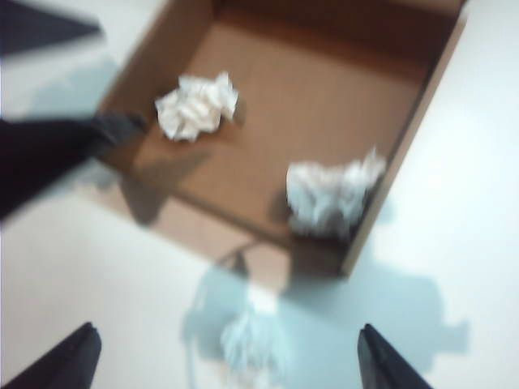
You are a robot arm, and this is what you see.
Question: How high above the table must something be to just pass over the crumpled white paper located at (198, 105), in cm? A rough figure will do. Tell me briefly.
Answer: Its top is 4 cm up.

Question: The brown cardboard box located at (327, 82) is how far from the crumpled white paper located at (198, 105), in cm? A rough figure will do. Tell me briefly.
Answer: Straight line: 11 cm.

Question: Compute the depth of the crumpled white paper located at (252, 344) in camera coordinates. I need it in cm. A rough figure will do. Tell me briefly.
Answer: Roughly 26 cm.

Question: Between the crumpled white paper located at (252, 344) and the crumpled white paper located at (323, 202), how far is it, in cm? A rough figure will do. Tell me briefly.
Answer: About 11 cm.

